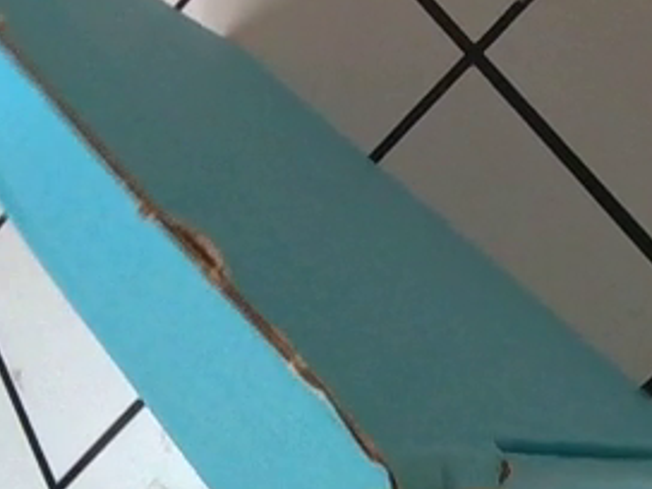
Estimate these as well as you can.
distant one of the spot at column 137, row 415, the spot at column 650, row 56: The spot at column 137, row 415.
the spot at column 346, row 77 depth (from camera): 28.4 cm.
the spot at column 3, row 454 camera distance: 34.7 cm.
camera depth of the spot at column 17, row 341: 35.1 cm.
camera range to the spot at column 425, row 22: 27.0 cm.
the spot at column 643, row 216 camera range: 22.6 cm.
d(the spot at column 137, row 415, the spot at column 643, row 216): 17.3 cm.
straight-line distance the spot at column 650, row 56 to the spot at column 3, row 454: 25.6 cm.
